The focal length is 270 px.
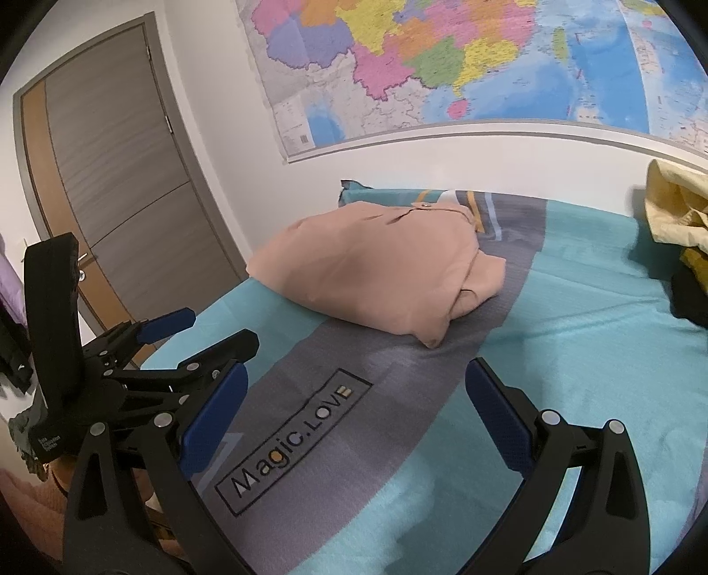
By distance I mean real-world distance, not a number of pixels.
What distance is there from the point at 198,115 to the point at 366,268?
3.965 feet

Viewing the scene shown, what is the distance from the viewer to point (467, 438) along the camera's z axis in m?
0.147

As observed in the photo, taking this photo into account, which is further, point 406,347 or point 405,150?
point 405,150

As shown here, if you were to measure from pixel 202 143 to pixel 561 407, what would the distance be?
4.736 ft

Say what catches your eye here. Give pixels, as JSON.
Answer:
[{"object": "wall map", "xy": [478, 58]}, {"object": "door", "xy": [118, 176]}]

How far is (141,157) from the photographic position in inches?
33.52

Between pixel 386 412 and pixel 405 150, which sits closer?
pixel 386 412

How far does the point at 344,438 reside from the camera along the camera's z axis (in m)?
0.176

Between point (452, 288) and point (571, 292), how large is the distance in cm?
13.2

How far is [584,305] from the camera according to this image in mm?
189

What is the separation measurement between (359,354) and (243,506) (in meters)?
0.168

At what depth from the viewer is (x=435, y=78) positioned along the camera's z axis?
0.292m

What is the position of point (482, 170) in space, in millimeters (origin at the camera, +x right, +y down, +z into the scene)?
(190, -174, 349)

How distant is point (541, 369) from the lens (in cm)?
16.4

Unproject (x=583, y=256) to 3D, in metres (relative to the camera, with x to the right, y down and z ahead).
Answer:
(0.277, -0.036, 0.244)

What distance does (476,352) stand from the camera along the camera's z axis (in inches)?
7.88

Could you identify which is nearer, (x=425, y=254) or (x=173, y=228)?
(x=425, y=254)

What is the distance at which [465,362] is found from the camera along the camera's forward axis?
197 millimetres
